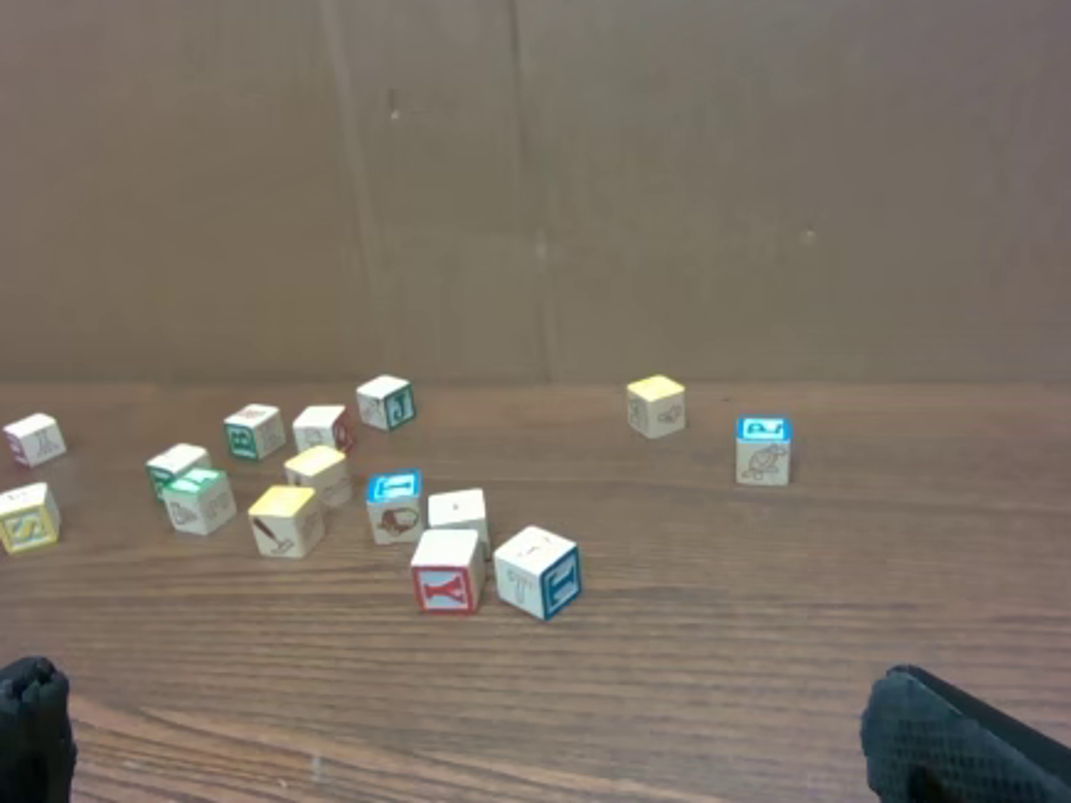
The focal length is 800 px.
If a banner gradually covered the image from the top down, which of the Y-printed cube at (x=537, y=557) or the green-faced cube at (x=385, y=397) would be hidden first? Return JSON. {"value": "the green-faced cube"}
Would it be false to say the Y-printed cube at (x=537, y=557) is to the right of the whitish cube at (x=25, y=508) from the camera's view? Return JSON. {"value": "no"}
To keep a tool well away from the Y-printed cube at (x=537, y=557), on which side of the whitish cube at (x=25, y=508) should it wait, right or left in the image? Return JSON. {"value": "left"}
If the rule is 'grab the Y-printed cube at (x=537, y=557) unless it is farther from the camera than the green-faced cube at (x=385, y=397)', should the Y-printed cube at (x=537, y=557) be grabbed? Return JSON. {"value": "yes"}
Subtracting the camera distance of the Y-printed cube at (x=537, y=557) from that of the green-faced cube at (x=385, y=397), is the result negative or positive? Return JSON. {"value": "positive"}
